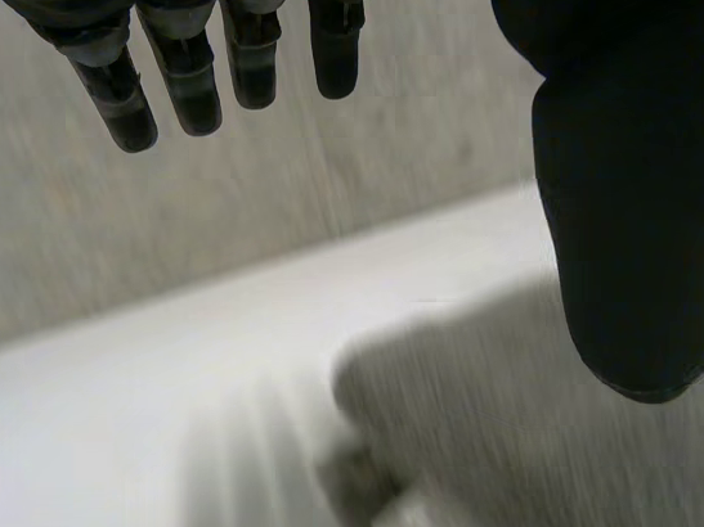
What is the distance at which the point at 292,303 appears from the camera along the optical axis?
542 millimetres

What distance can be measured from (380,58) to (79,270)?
1.521 ft

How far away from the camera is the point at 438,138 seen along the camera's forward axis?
0.714 meters

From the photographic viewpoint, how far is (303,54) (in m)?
0.636

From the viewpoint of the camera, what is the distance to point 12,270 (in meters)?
0.594

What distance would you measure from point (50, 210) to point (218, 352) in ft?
0.965

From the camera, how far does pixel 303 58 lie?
637 mm

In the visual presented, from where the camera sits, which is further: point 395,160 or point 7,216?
point 395,160

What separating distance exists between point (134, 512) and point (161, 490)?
0.020 meters

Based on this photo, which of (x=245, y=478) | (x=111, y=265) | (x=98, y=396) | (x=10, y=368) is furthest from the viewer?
(x=111, y=265)

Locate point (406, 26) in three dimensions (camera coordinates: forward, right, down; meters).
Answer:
(0.666, 0.070, -0.308)

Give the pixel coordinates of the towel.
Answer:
(587, 476)

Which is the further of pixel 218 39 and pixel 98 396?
pixel 218 39

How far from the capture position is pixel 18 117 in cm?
56.2

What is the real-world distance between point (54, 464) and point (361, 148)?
19.62 inches

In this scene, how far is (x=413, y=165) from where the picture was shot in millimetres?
713

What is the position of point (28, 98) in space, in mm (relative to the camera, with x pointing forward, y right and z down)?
(561, -355, -182)

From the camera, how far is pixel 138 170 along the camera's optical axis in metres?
0.610
